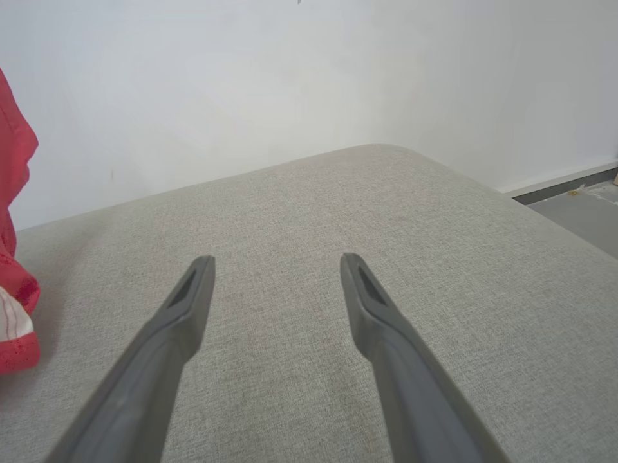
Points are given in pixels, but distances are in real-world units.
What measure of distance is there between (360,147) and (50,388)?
1.587 ft

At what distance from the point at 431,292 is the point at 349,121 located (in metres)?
0.495

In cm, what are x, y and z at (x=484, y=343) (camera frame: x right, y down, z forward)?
(10.8, 6.9, 19.5)

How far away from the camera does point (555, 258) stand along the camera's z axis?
25.5 centimetres

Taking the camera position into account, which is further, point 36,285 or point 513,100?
point 513,100

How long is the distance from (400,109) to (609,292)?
0.534 m

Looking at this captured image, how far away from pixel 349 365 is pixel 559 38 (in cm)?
87.6

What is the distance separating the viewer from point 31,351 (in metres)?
0.179

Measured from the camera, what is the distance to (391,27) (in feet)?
1.944

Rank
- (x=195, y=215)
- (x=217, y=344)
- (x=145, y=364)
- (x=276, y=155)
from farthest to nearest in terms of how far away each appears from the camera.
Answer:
(x=276, y=155), (x=195, y=215), (x=217, y=344), (x=145, y=364)

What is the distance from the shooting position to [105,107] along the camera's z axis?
1.679ft

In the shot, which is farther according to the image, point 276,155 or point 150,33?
point 276,155

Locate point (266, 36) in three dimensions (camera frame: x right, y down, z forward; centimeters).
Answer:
(-7.2, -32.4, 54.1)

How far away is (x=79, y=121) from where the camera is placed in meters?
0.507

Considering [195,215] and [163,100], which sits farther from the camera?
[163,100]

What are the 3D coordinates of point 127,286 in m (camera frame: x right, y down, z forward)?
(-0.152, 0.046, 0.251)

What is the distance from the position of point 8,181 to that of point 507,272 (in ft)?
1.277

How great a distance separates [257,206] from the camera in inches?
13.86

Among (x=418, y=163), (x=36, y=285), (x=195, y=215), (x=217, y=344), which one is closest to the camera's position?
(x=217, y=344)

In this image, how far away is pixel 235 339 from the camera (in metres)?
0.203

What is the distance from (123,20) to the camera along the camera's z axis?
471mm

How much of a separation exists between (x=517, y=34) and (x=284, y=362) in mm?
805

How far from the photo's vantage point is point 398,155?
0.470 m
